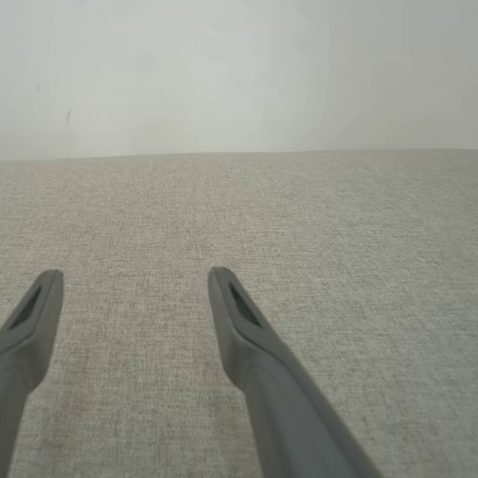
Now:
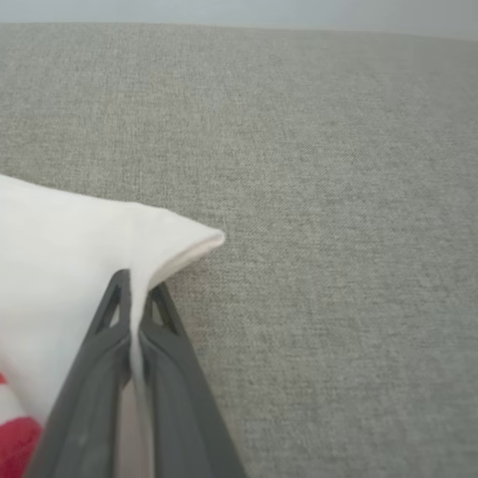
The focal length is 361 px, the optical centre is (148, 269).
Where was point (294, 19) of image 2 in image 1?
[303, 150]
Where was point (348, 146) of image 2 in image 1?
[356, 199]
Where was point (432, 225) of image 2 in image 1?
[419, 232]
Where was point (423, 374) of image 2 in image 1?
[428, 296]
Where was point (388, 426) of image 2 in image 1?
[411, 318]
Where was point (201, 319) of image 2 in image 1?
[283, 274]
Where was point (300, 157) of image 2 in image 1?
[327, 204]
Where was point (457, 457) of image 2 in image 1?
[460, 332]
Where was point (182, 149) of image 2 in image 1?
[251, 202]
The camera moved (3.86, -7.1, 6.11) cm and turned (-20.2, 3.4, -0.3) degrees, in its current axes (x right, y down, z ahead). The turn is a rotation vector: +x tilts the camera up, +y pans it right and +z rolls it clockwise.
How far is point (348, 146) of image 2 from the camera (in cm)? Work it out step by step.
Same point in image 1: (356, 199)
Lens distortion: small
Without the rotation = (356, 199) rotated by (20.2, -3.4, 0.3) degrees = (356, 57)
Disparity in y = 57 − 146 = -89 px
Pixels from centre = 57 − 269 = -212 px
Depth = (focal length × move down − pixels from centre × move ahead) ÷ disparity = (361 × (-7.1) − (-212) × 6.11) ÷ (-89) = (-2563.1 − (-1295.32)) ÷ (-89) = -1267.78 ÷ (-89) = 14.2 cm
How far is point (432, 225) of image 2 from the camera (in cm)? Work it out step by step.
Same point in image 1: (419, 232)
Lens distortion: too large to triangulate
Estimated depth ≈ 12.2 cm
